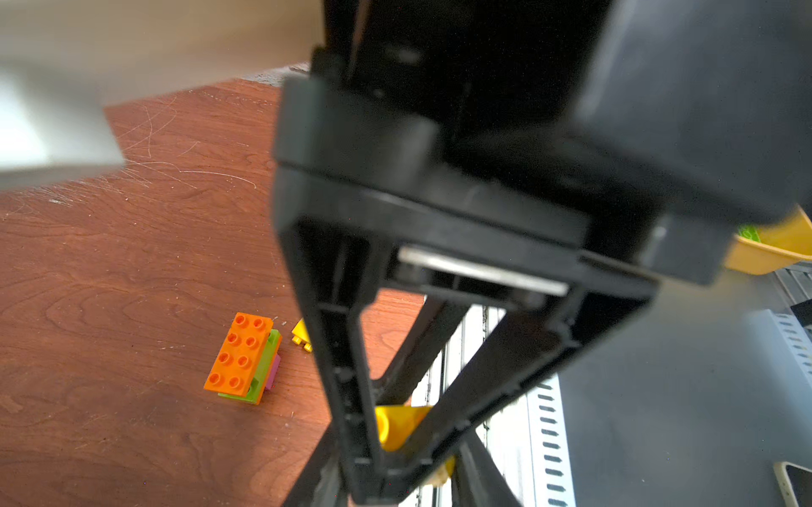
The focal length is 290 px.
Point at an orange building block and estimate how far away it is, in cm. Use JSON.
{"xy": [232, 372], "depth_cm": 23.7}
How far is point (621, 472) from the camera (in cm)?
29.0
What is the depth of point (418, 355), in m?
0.086
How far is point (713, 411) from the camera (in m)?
0.334
